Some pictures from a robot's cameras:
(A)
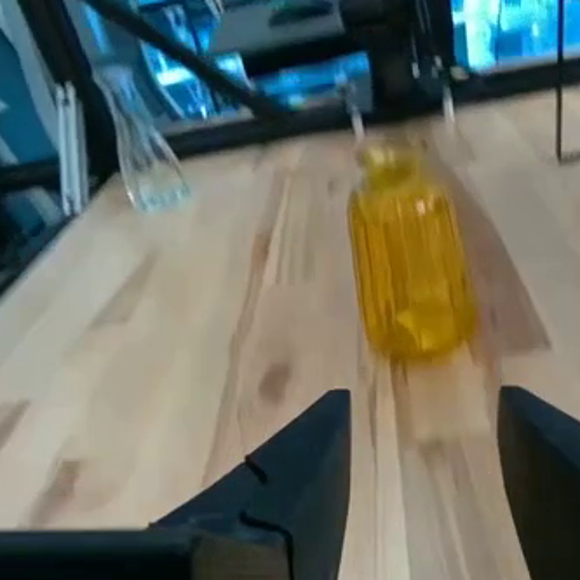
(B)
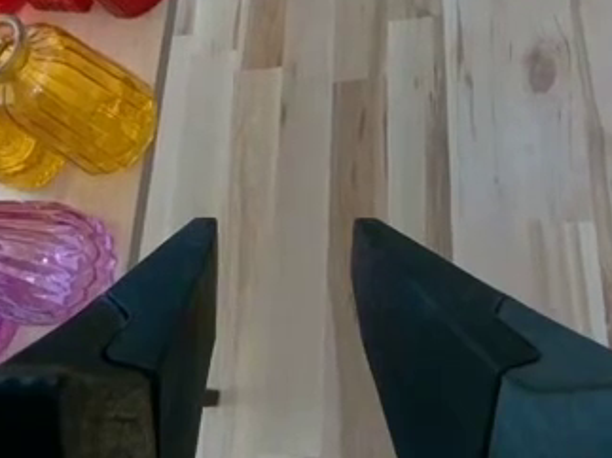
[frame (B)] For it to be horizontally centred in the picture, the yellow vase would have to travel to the right.
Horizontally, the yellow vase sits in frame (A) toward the right.
